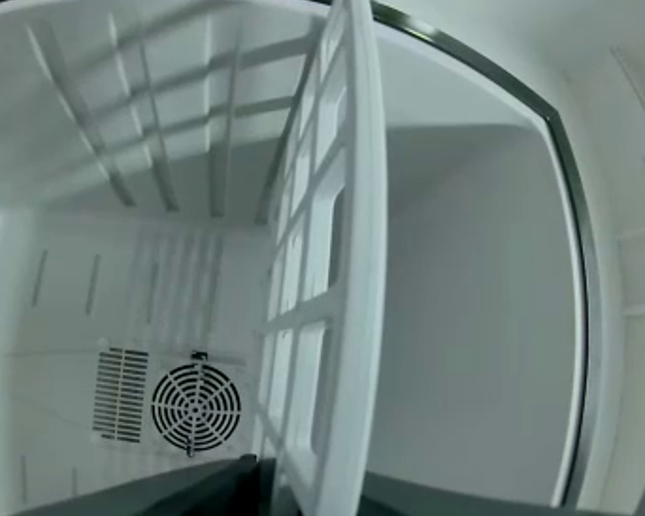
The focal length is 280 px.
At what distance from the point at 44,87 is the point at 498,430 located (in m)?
0.280

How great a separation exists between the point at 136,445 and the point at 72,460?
0.237ft

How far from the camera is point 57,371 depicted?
177 millimetres

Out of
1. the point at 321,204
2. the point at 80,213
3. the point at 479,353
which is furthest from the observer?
the point at 80,213

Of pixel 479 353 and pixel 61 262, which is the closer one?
pixel 479 353

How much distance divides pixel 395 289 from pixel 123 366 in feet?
0.805

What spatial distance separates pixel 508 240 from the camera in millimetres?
140

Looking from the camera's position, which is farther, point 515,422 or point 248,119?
point 248,119

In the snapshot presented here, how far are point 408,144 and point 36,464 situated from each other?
15.95 inches

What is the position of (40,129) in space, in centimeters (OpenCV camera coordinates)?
(-16.2, -9.0, 11.9)

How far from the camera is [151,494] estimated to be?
5.1 centimetres

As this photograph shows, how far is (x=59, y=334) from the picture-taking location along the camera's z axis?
0.616ft

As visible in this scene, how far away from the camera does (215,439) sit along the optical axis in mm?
207

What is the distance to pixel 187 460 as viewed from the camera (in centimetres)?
19.5

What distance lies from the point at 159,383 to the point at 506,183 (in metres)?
0.287

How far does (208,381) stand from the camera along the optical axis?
22.0 centimetres

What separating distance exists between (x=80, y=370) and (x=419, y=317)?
29.2cm

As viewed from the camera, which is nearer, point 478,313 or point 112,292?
point 478,313

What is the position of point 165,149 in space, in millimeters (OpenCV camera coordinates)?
(-95, -73, 162)

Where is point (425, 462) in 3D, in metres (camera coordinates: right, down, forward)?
(0.070, 0.122, 0.148)

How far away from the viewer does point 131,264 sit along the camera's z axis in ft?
0.747

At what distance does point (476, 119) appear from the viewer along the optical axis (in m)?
0.138

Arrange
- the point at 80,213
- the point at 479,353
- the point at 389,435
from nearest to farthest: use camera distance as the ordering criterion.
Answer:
the point at 479,353 < the point at 389,435 < the point at 80,213
